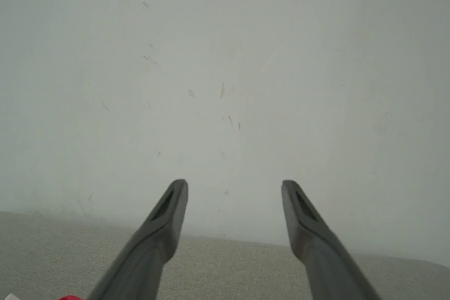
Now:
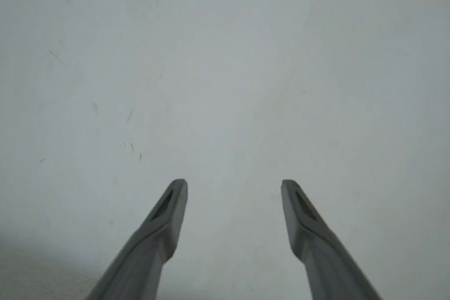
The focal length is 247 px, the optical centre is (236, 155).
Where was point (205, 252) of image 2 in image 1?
[318, 202]
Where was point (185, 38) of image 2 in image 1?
[255, 2]
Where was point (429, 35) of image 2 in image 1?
out of view
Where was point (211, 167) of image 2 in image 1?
[306, 118]
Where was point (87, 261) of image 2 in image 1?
[213, 233]
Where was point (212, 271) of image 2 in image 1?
[328, 219]
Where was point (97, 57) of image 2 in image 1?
[183, 48]
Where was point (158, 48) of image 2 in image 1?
[233, 21]
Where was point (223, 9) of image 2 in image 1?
out of view
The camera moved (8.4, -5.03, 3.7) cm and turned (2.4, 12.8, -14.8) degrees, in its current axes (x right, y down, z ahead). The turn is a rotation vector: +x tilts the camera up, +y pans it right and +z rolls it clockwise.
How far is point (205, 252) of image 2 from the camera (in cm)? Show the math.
Same point in image 1: (318, 202)
Lens distortion: small
Corrected for the turn = (318, 202) rotated by (-2.4, -12.8, 14.8) degrees = (246, 222)
Disparity in x = 246 − 205 = 41 px
Pixels from centre = 246 − 236 = 10 px
Depth = (focal length × move right − pixels from centre × move ahead) ÷ disparity = (247 × 8.4 − 10 × 3.7) ÷ 41 = (2074.8 − 37) ÷ 41 = 2037.8 ÷ 41 = 49.7 cm
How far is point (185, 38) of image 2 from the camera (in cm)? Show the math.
Same point in image 1: (255, 2)
Lens distortion: small
Corrected for the turn = (255, 2) rotated by (-2.4, -12.8, 14.8) degrees = (237, 20)
Disparity in x = 237 − 185 = 52 px
Pixels from centre = 237 − 236 = 1 px
Depth = (focal length × move right − pixels from centre × move ahead) ÷ disparity = (247 × 8.4 − 1 × 3.7) ÷ 52 = (2074.8 − 3.7) ÷ 52 = 2071.1 ÷ 52 = 39.8 cm
